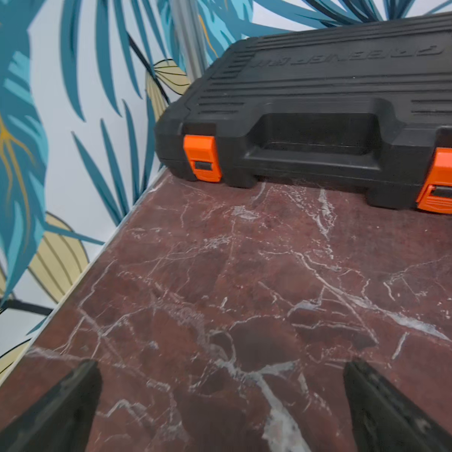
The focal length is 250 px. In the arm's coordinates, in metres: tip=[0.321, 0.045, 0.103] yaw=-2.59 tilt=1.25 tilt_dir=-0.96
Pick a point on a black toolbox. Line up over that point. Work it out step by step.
Black toolbox: at (429, 110)
Going straight down, the gripper lands at: (244, 418)
Gap right in the image ≈ 0.164 m
Gap up in the image ≈ 0.166 m
Image right, in the arm's axes = (cos(yaw), sin(yaw)) = (cos(-2.59), sin(-2.59)) = (-0.852, -0.524)
Image up, in the arm's axes = (-sin(yaw), cos(yaw)) = (0.524, -0.852)
Move = gap right × image right + gap up × image up = 0.164 × (-0.852, -0.524) + 0.166 × (0.524, -0.852) = (-0.053, -0.227) m
Goal = tip + move = (0.321, 0.045) + (-0.053, -0.227) = (0.268, -0.182) m
Distance to move = √((-0.053)² + (-0.227)²) = 0.233 m
Lined up to begin with (within 0.02 m)? 0.233 ≥ 0.02, so no
